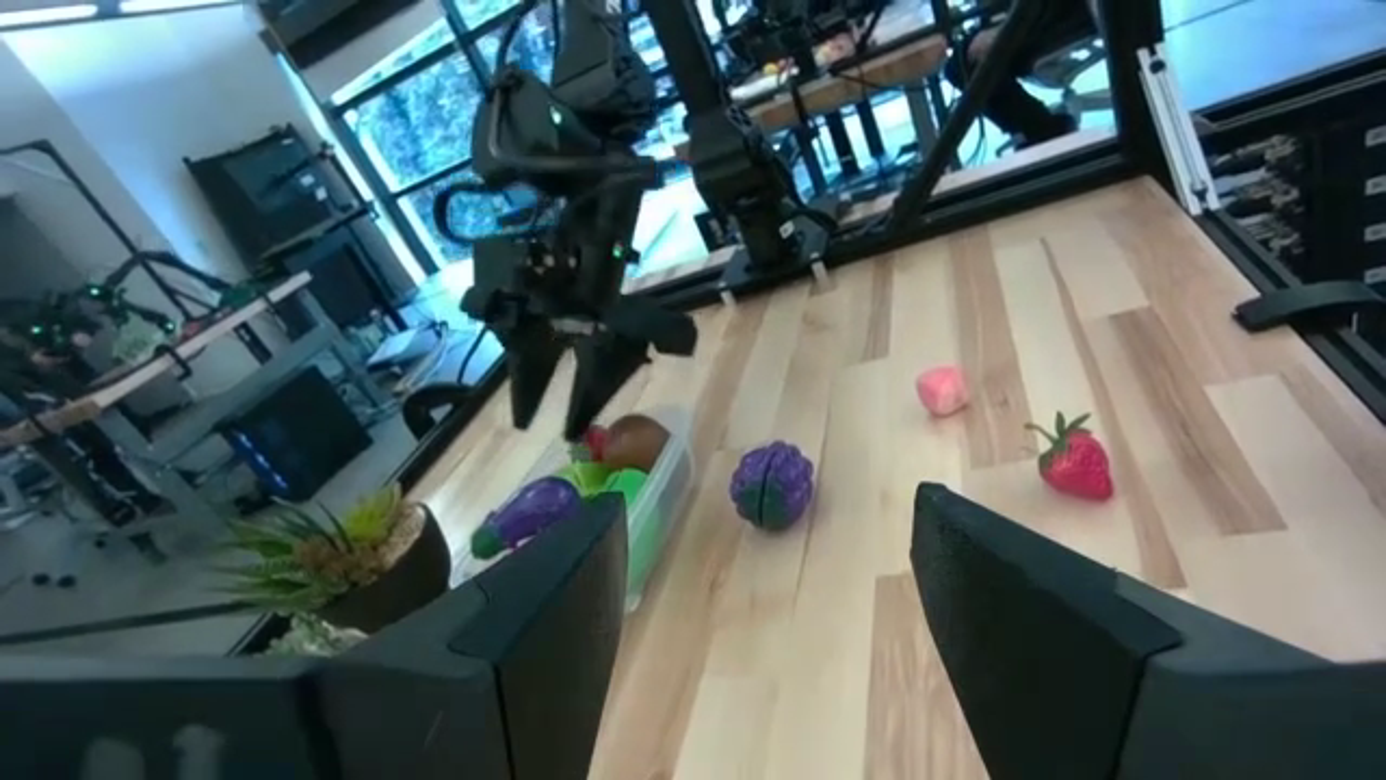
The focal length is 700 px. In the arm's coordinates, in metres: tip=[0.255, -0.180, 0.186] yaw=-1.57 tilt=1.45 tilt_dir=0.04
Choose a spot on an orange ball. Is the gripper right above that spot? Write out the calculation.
Orange ball: at (637, 436)
Spot straight below the gripper: below the picture
Gap right in the picture ≈ -0.109 m
Gap up in the picture ≈ 0.324 m
Picture right, in the arm's axes = (cos(yaw), sin(yaw)) = (cos(-1.57), sin(-1.57)) = (0.001, -1.000)
Picture up, in the arm's axes = (-sin(yaw), cos(yaw)) = (1.000, 0.001)
Move = gap right * picture right + gap up * picture up = -0.109 * (0.001, -1.000) + 0.324 * (1.000, 0.001) = (0.324, 0.109) m
New position = tip + move = (0.255, -0.180) + (0.324, 0.109) = (0.579, -0.071) m
Distance to move = sqrt(0.324^2 + 0.109^2) = 0.342 m
Lined up (within 0.02 m)? 0.342 >= 0.02, so no
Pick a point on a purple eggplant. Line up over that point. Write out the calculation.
Purple eggplant: at (546, 501)
Spot straight below the gripper: below the picture
Gap right in the picture ≈ -0.164 m
Gap up in the picture ≈ 0.271 m
Picture right, in the arm's axes = (cos(yaw), sin(yaw)) = (cos(-1.57), sin(-1.57)) = (0.001, -1.000)
Picture up, in the arm's axes = (-sin(yaw), cos(yaw)) = (1.000, 0.001)
Move = gap right * picture right + gap up * picture up = -0.164 * (0.001, -1.000) + 0.271 * (1.000, 0.001) = (0.271, 0.164) m
New position = tip + move = (0.255, -0.180) + (0.271, 0.164) = (0.526, -0.016) m
Distance to move = sqrt(0.271^2 + 0.164^2) = 0.317 m
Lined up to begin with (within 0.02 m)? 0.317 >= 0.02, so no
